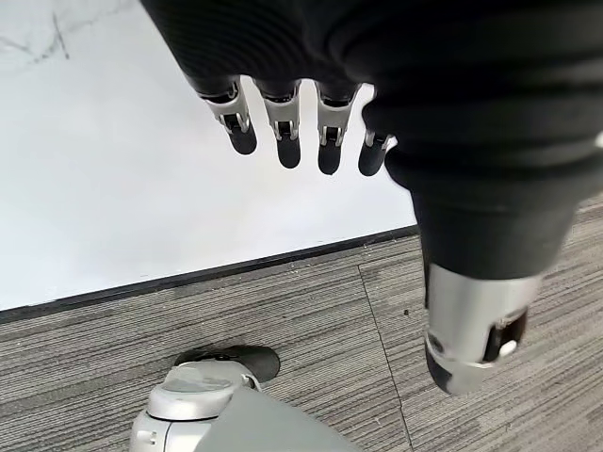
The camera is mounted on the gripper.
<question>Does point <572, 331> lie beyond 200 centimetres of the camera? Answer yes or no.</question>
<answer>no</answer>
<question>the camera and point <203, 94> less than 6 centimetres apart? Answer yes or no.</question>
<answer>no</answer>
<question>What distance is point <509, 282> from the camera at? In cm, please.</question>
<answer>6.1 centimetres</answer>
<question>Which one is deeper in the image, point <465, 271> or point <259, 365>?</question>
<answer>point <259, 365></answer>
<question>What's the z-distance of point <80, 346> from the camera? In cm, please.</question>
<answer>49.4 centimetres</answer>
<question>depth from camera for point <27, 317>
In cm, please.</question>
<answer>48.4 centimetres</answer>
